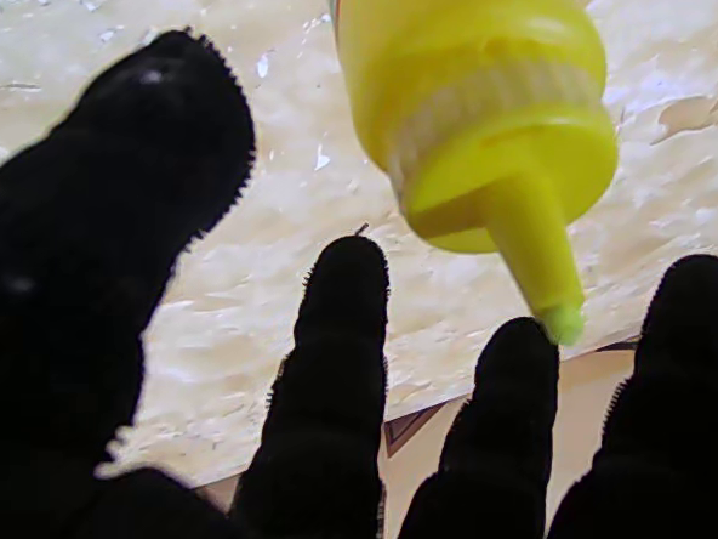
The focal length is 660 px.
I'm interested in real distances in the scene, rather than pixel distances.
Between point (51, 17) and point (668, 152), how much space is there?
27.1 centimetres

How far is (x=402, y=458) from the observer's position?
571 millimetres

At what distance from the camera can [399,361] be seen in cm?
46.4

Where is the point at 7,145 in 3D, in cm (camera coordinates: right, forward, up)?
(-12.5, 24.9, 4.5)

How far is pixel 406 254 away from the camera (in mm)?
352

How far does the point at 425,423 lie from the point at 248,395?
0.18 meters

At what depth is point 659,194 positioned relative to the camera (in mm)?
344

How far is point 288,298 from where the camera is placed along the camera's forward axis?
1.209 feet

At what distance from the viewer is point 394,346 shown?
443 mm

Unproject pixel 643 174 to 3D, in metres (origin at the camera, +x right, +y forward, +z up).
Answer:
(0.148, 0.327, 0.049)

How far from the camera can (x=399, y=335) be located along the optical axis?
1.413 feet

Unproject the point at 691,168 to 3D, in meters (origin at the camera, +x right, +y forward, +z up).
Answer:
(0.176, 0.329, 0.053)

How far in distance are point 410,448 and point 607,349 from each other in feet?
0.60

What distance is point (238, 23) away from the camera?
220mm

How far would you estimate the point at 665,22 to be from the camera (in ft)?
0.80
